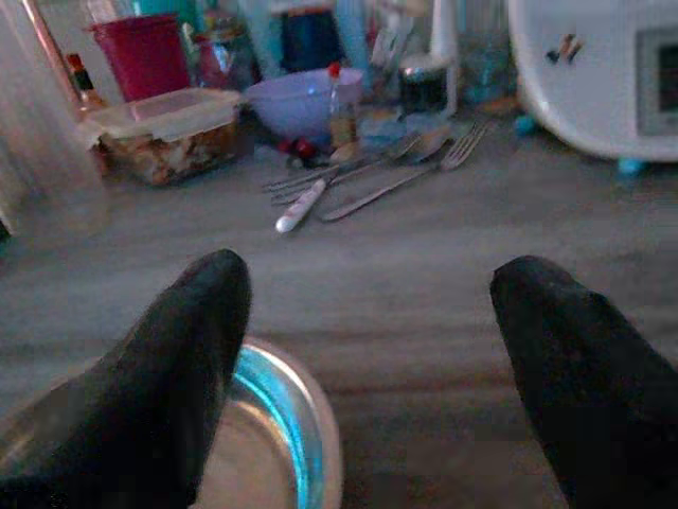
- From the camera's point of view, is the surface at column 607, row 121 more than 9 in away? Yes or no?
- yes
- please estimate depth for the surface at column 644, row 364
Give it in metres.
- Depth: 0.061 m.
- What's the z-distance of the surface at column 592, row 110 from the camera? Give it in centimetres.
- It's 32.4 cm away.
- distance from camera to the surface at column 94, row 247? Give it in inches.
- Estimated at 13.6 in.
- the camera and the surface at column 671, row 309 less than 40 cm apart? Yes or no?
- yes
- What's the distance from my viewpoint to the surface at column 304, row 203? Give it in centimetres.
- Approximately 34.0 cm.
